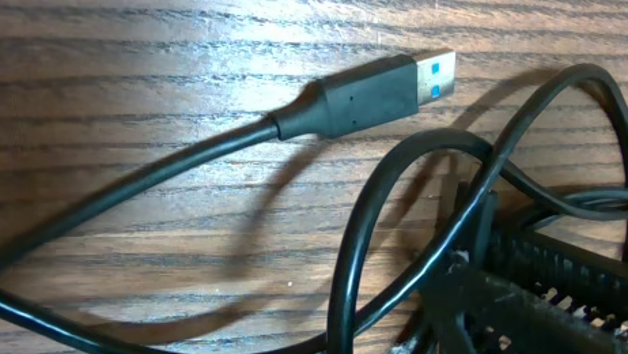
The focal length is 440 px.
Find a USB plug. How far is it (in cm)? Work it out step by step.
Pixel: (374, 94)
Edge pixels: (276, 123), (454, 69)
Apparent span = sqrt((454 - 276)^2 + (123 - 69)^2) = 186 px
True span: about 4.8 cm
Depth = focal length * true span / apparent span = 440 * 4.8 / 186 = 11.4 cm
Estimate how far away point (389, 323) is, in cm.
13.8
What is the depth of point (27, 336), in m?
0.094
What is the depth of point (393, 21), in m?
0.112
